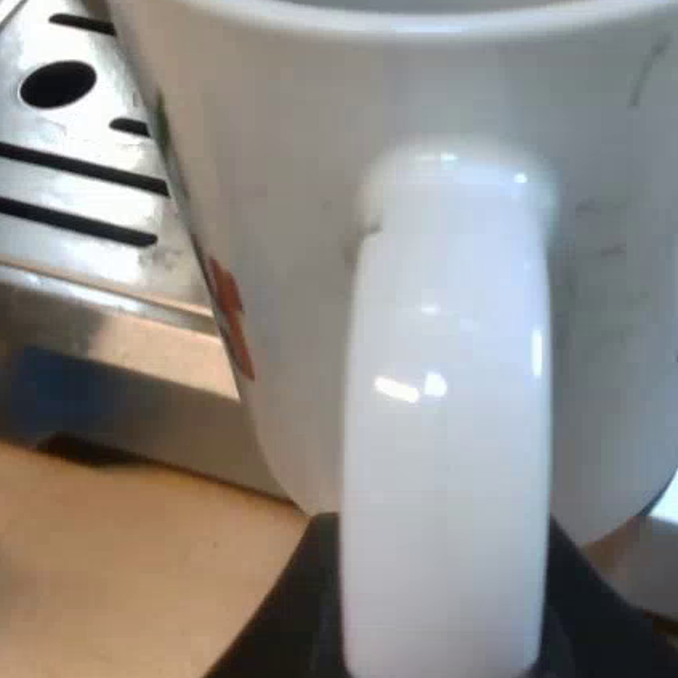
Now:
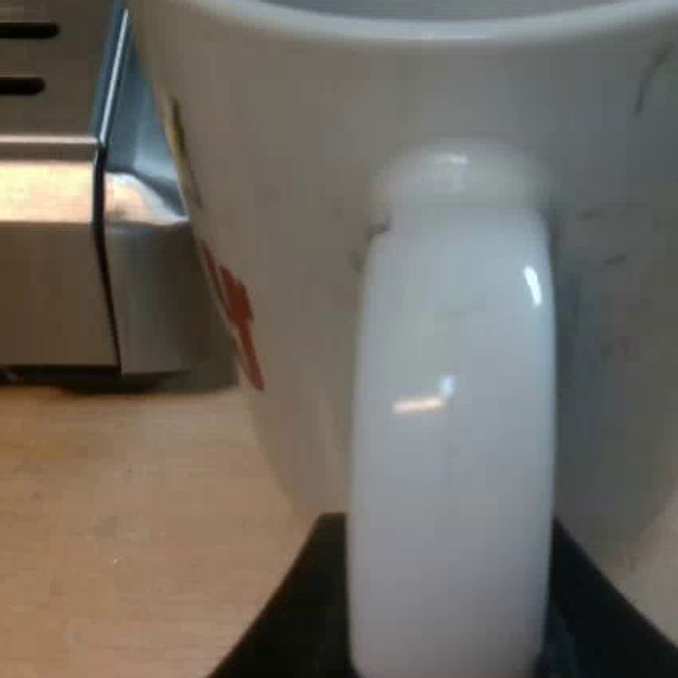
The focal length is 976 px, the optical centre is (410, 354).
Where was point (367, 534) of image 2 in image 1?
moved
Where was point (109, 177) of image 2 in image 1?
out of view
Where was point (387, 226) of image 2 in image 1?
moved
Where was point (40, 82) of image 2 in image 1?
out of view
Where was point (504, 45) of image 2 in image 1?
moved
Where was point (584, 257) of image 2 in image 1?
moved
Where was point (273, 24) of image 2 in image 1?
moved
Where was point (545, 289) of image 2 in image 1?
moved
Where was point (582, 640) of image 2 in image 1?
on the gripper
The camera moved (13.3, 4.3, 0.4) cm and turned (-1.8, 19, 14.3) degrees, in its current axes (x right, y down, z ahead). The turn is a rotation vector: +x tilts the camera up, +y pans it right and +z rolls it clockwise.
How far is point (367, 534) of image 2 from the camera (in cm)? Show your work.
Same point in image 1: it moved, so can't triangulate
Estimated depth ≈ 7.2 cm
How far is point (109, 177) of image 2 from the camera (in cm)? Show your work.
Same point in image 1: out of view, so can't triangulate
Estimated depth ≈ 17.8 cm
